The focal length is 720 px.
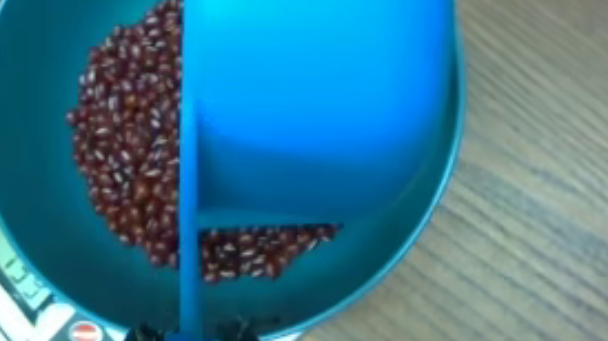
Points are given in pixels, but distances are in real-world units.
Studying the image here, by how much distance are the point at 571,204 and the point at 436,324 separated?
0.08 metres

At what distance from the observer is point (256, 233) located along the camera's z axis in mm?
279

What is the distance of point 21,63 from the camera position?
0.26 metres

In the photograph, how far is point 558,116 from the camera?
325mm

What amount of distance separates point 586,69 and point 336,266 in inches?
5.88

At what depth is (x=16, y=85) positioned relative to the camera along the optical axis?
10.28 inches

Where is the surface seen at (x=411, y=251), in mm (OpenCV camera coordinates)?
(45, 34, 323)

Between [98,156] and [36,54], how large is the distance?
0.05 m

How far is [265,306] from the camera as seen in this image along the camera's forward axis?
263mm

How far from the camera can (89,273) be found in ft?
0.83

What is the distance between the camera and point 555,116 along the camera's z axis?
1.067ft

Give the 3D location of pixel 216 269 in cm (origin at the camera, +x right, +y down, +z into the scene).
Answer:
(-3.4, 3.7, 27.8)

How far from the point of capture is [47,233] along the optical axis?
25.2 centimetres

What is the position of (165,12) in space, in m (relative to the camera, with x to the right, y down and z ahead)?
(-0.059, -0.067, 0.294)

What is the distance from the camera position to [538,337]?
0.31 meters

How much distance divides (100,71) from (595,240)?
216 millimetres
